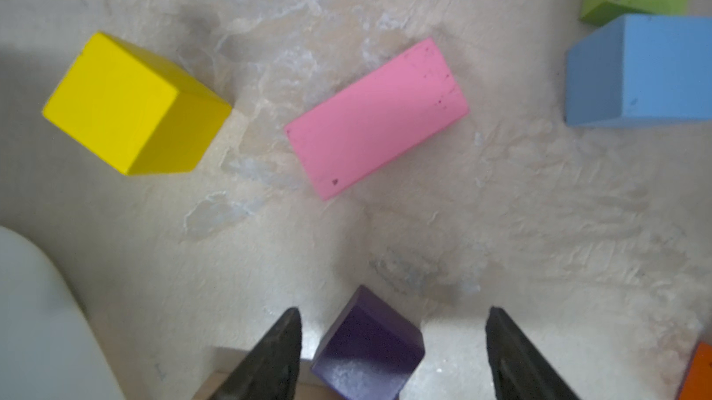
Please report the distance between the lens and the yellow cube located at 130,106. 3.5 in.
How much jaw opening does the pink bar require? 1.1 in.
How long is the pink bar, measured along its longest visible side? 2.4 in.
